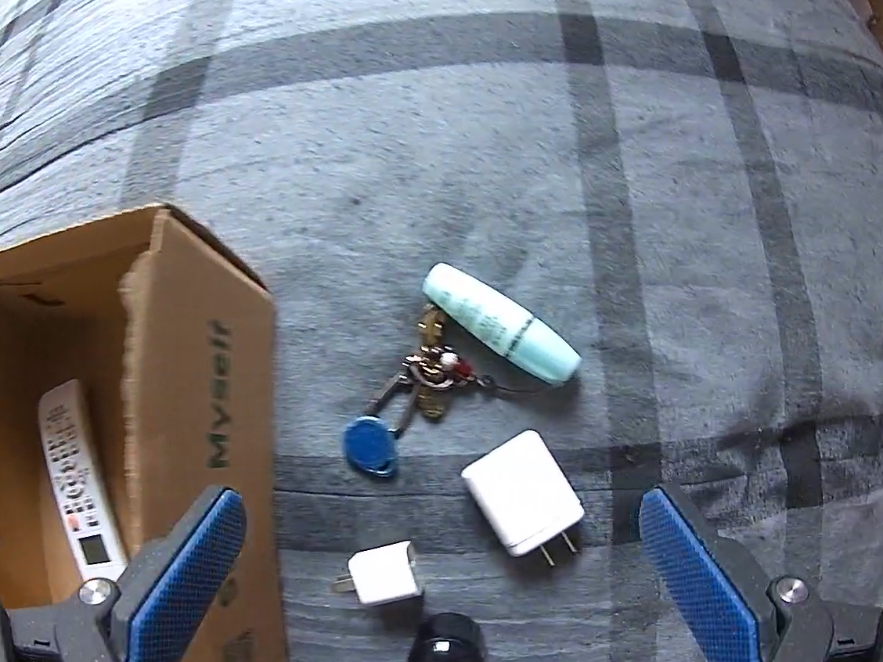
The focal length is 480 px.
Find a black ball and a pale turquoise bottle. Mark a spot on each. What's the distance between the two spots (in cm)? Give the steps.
Black ball: at (448, 652), depth ≈ 19.7 cm
Pale turquoise bottle: at (491, 316), depth ≈ 23.6 cm
Offset across the image ≈ 16.2 cm
Depth offset = 23.6 - 19.7 = 3.9 cm
Distance = √(offset across the image² + depth offset²) = √(16.2² + 3.9²) = 16.7 cm
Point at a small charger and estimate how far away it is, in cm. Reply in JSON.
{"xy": [517, 482], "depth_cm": 21.9}
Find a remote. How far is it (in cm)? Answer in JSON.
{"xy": [78, 489], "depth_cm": 23.0}
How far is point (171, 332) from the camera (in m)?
0.161
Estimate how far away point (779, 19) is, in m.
0.273
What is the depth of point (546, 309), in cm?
25.2
